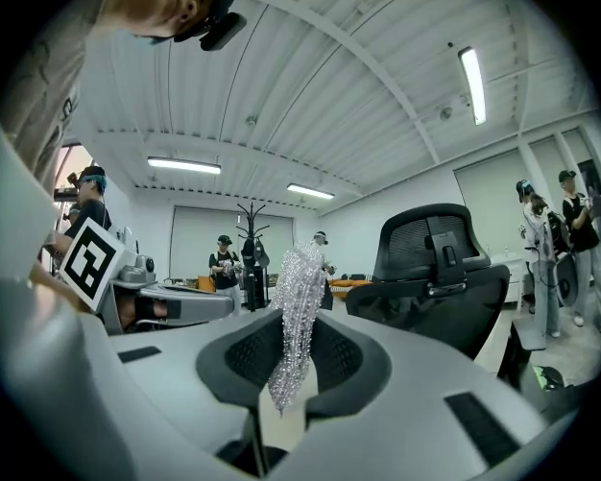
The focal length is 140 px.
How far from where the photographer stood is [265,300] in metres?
3.369

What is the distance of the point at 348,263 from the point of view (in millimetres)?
4038

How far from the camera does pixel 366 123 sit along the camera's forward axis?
159.3 centimetres

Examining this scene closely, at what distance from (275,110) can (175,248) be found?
136.77 inches

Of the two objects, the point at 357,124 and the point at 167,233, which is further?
the point at 167,233

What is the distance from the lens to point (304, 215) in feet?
15.791

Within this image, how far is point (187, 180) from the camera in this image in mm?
2574

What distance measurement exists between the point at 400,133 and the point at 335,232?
3.151 meters

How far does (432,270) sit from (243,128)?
2.365 metres

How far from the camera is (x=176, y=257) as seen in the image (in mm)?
2776

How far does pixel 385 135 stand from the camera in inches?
69.79

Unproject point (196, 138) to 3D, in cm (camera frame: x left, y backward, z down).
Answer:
(151.5, -156.7, -147.6)

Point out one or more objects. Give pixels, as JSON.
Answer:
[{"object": "black office chair", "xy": [445, 276]}]

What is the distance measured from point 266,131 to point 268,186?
64.31 inches

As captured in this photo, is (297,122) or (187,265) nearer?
(297,122)

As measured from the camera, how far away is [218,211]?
349.3 cm

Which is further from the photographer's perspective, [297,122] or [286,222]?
[286,222]

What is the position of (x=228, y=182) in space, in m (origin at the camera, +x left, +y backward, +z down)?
(1.616, -2.948, -1.300)
